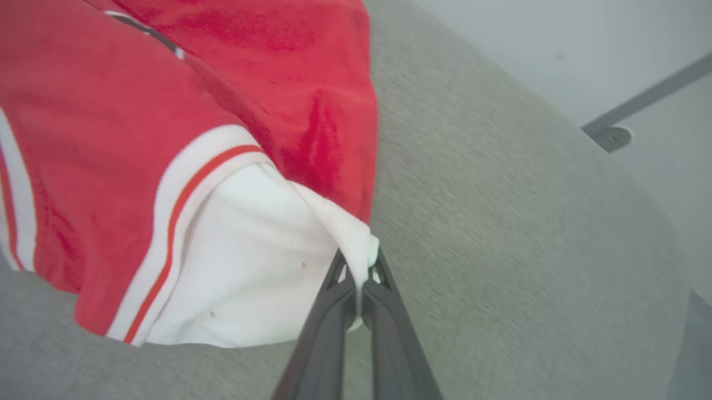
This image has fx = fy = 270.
farther from camera: the dark strip located at (639, 105) than the surface at (497, 119)?
yes
Is the surface at (657, 246) at a shallower depth than the surface at (199, 279)?
no
For this image, determine the depth of the surface at (409, 95).
The depth is 217 mm.
Need depth of the surface at (585, 318) from the camera.
Depth: 200 mm.
Between the dark strip located at (639, 105) and the surface at (611, 268), how far is it?
272 mm or so.
Where along the depth axis is the surface at (611, 268), counting from the camera?
219 mm from the camera.
Need depth of the surface at (532, 217) from the camera.
211 mm or so.
